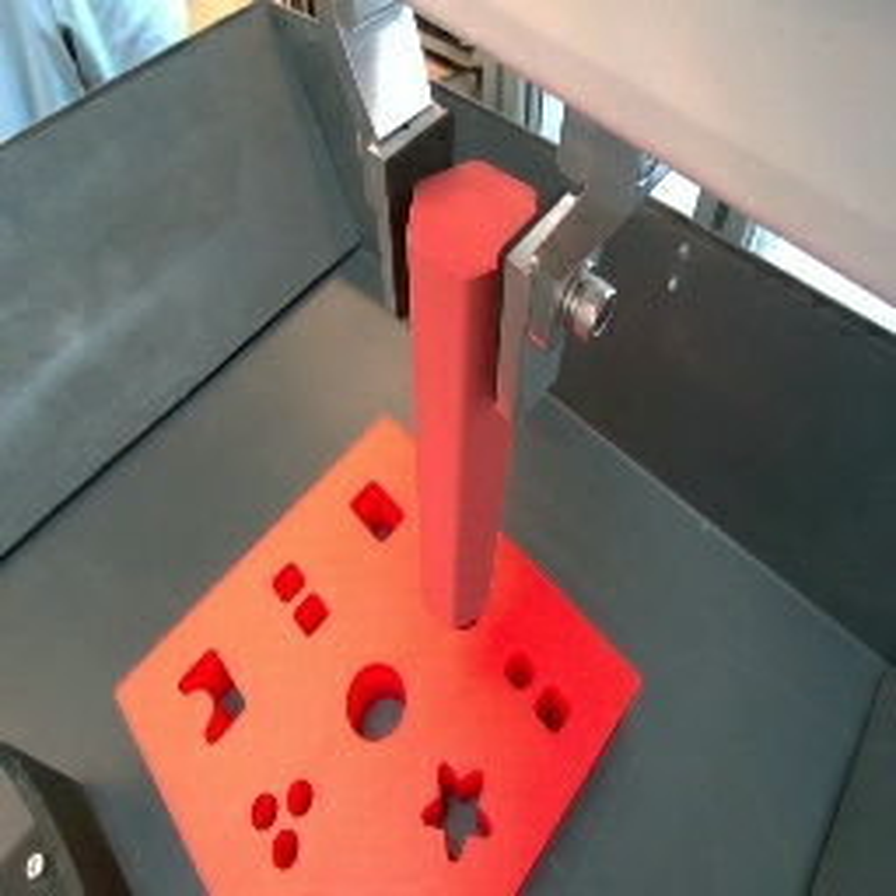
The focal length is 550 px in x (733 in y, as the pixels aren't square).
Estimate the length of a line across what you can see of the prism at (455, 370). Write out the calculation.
Actual size ≈ 14.3 cm
Edge pixels: (430, 604), (478, 162)
Size in the image = √((478 − 430)² + (604 − 162)²) = 445 px
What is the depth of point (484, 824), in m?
0.30
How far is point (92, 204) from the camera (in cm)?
47.5
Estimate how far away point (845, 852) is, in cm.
30.5
